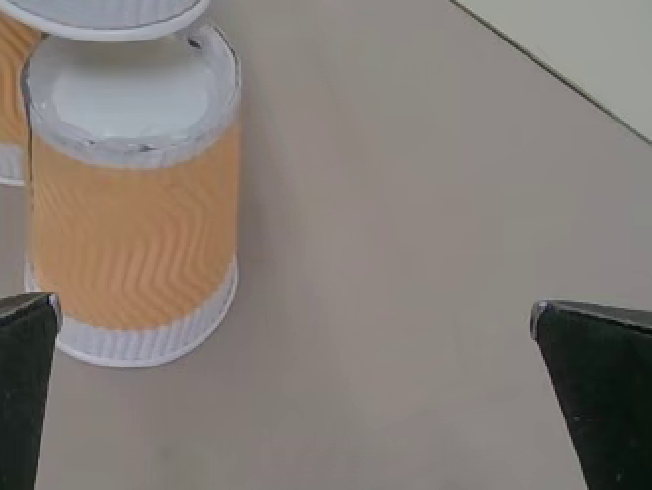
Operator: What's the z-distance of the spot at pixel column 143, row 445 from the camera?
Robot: 0.215 meters
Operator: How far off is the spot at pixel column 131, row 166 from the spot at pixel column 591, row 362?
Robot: 0.115 meters
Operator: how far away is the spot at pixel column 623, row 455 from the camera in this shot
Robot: 0.086 meters
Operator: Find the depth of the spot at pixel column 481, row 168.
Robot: 0.309 meters
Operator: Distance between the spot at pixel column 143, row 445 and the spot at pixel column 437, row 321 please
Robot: 0.105 meters
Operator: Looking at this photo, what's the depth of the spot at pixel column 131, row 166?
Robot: 0.175 meters
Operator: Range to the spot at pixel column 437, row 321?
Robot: 0.263 meters
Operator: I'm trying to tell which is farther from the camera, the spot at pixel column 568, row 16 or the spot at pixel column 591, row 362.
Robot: the spot at pixel column 568, row 16
